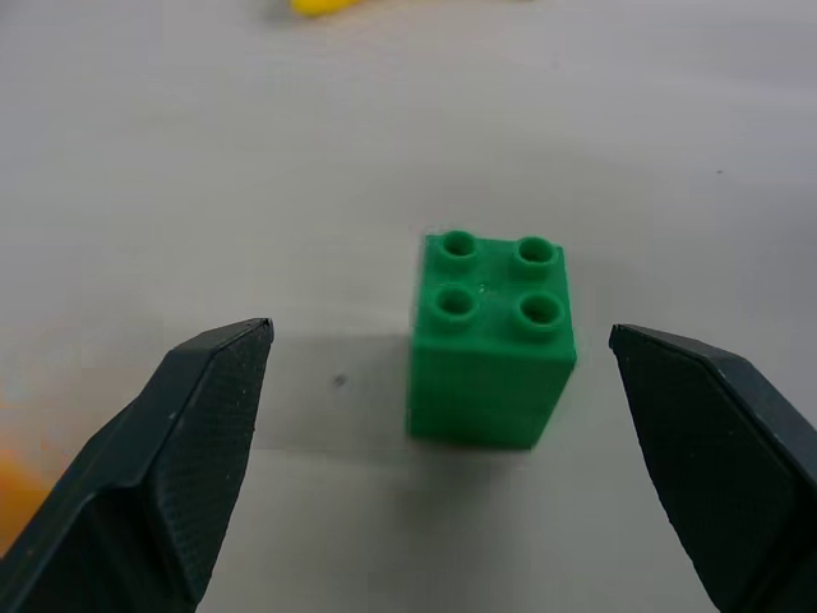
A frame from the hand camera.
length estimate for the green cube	50 millimetres.
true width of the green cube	31 millimetres.
